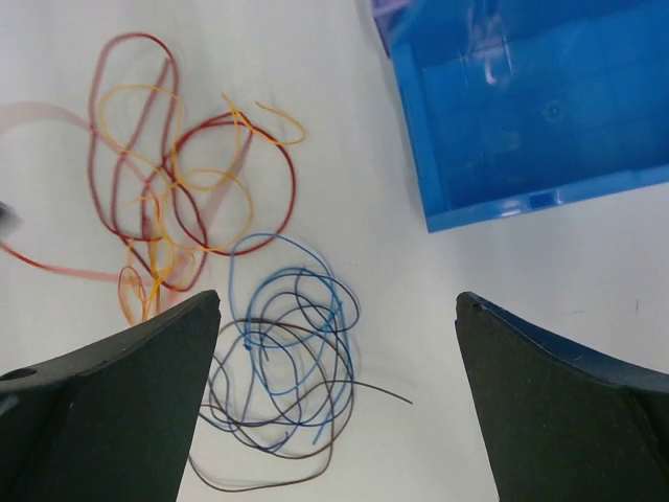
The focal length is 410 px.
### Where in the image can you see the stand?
no stand in view

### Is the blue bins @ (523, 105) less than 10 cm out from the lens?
no

